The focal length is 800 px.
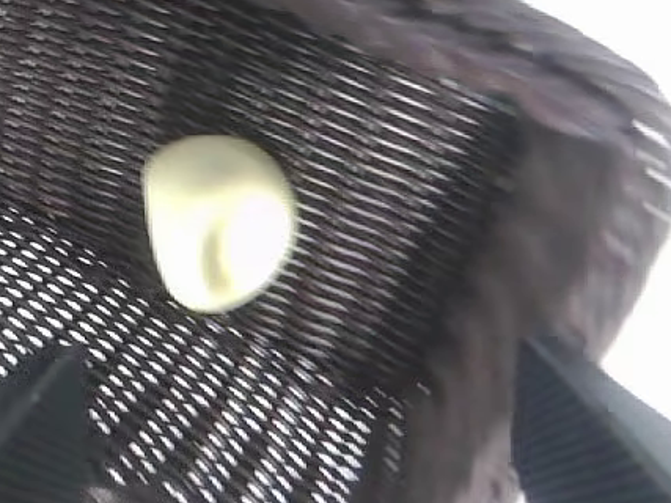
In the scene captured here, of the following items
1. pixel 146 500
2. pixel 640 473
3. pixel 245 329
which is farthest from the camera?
pixel 245 329

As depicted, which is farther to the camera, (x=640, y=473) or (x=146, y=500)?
(x=146, y=500)

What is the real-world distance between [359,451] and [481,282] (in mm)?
72

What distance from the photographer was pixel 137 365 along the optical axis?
27.9 centimetres

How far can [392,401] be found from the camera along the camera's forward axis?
28.5 cm

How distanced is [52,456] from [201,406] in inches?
6.85

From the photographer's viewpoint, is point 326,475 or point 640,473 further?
point 326,475

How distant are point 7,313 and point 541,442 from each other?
8.51 inches

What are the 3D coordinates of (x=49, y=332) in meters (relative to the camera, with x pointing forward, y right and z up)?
(0.278, -0.099, -0.028)

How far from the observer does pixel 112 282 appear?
11.97 inches

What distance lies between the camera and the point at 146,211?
0.289 metres

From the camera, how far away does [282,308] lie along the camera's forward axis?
286mm

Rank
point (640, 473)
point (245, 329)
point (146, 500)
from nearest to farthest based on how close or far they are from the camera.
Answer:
point (640, 473) < point (146, 500) < point (245, 329)

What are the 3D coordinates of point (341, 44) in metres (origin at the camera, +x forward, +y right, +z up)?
(0.256, 0.002, 0.067)

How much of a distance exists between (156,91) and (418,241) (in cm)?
10.4

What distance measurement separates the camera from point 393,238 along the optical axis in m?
0.269

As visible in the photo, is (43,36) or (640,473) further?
(43,36)

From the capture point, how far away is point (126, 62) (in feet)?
0.906

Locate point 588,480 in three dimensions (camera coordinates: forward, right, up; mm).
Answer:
(101, 30, -27)

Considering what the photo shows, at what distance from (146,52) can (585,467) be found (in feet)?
0.717

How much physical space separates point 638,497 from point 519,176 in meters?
0.173

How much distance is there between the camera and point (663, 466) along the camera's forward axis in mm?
86

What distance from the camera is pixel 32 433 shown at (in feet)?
0.320
